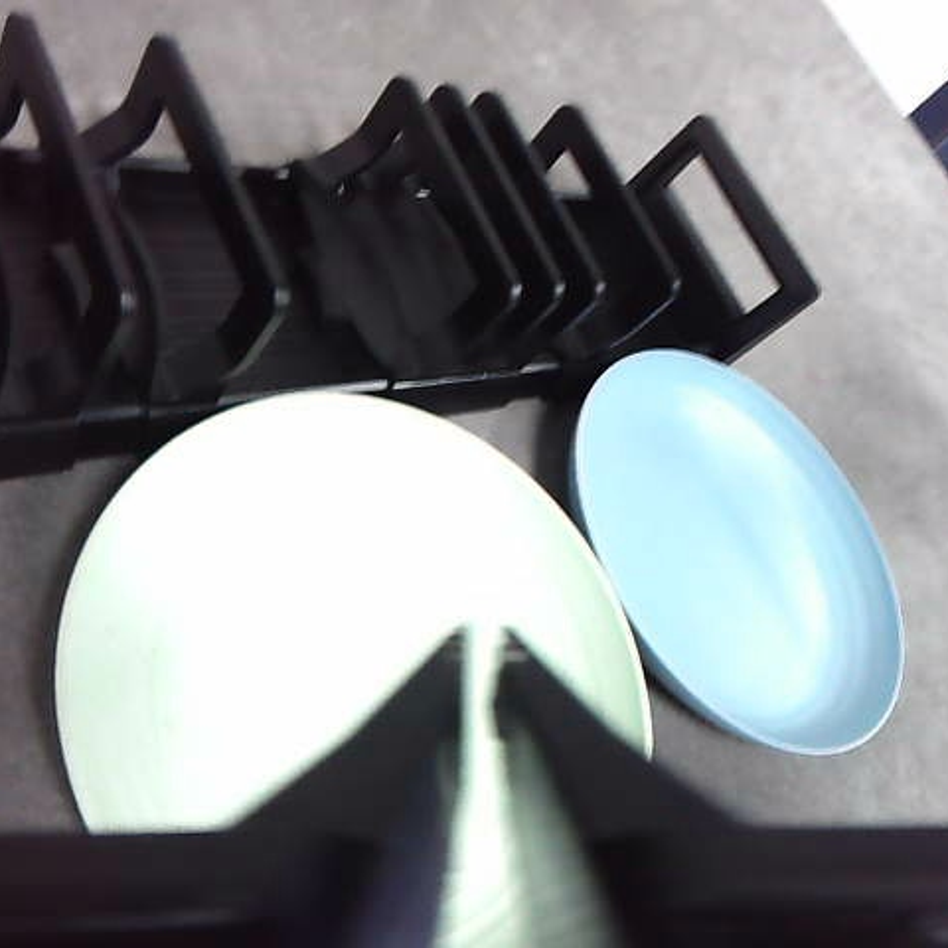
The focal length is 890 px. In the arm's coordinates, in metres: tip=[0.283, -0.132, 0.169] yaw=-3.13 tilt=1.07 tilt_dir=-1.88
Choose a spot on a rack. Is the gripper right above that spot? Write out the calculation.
Rack: pixel (62, 301)
Going straight down, the gripper lands at: (187, 877)
Gap right in the image ≈ -0.077 m
Gap up in the image ≈ 0.162 m
Image right, in the arm's axes = (cos(yaw), sin(yaw)) = (cos(-3.13), sin(-3.13)) = (-1.000, -0.012)
Image up, in the arm's axes = (-sin(yaw), cos(yaw)) = (0.012, -1.000)
Move = gap right × image right + gap up × image up = -0.077 × (-1.000, -0.012) + 0.162 × (0.012, -1.000) = (0.079, -0.161) m
Target = tip + move = (0.283, -0.132) + (0.079, -0.161) = (0.362, -0.293) m
Distance to move = √(0.079² + (-0.161)²) = 0.179 m
Lined up (within 0.02 m)? 0.179 ≥ 0.02, so no
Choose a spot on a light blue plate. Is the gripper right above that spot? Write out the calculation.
Light blue plate: pixel (733, 538)
Going straight down, the gripper lands at: (187, 877)
Gap right in the image ≈ 0.235 m
Gap up in the image ≈ 0.179 m
Image right, in the arm's axes = (cos(yaw), sin(yaw)) = (cos(-3.13), sin(-3.13)) = (-1.000, -0.012)
Image up, in the arm's axes = (-sin(yaw), cos(yaw)) = (0.012, -1.000)
Move = gap right × image right + gap up × image up = 0.235 × (-1.000, -0.012) + 0.179 × (0.012, -1.000) = (-0.233, -0.182) m
Target = tip + move = (0.283, -0.132) + (-0.233, -0.182) = (0.050, -0.314) m
Distance to move = √((-0.233)² + (-0.182)²) = 0.296 m
Lined up (within 0.02 m)? 0.296 ≥ 0.02, so no
